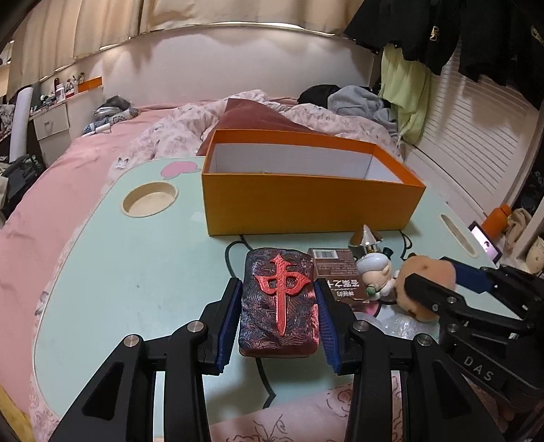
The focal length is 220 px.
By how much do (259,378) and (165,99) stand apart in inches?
64.28

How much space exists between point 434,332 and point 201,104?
1.42 metres

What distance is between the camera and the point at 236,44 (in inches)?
41.38

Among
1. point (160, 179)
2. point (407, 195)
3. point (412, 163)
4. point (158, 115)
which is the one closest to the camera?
point (407, 195)

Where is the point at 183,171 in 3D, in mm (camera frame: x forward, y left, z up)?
(307, 133, 75)

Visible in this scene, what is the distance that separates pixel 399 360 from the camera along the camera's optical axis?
0.06 m

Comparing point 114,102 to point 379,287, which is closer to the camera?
point 379,287

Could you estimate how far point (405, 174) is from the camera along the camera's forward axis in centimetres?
24.4

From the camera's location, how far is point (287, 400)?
0.343ft

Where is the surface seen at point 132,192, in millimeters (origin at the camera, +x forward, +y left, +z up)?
(260, 195, 42)

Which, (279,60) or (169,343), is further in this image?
(279,60)

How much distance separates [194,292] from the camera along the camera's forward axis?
0.532ft

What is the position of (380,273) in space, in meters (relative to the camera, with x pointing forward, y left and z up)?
(0.160, -0.089, -0.043)

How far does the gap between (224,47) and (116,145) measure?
0.90m

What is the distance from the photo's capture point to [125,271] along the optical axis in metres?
0.17

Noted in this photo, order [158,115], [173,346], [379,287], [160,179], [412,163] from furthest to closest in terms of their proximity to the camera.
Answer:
1. [158,115]
2. [412,163]
3. [160,179]
4. [379,287]
5. [173,346]

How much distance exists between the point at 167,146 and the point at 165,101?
0.99 meters

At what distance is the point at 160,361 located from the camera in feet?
0.20

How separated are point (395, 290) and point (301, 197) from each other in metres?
0.12

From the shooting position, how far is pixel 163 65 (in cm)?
106.8

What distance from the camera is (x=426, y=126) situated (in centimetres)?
79.7

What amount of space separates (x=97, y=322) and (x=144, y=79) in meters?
1.63
